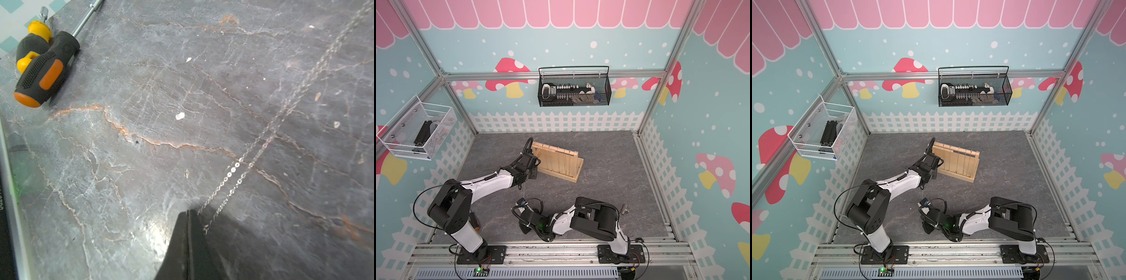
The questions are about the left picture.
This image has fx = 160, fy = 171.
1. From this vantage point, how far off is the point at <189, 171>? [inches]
4.6 in.
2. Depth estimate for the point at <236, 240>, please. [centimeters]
9.4 cm.
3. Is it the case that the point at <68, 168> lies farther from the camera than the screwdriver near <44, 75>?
No.
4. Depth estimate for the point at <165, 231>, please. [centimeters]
10.6 cm.
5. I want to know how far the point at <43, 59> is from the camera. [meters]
0.173 m.
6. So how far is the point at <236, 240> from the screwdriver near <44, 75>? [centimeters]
23.8 cm.
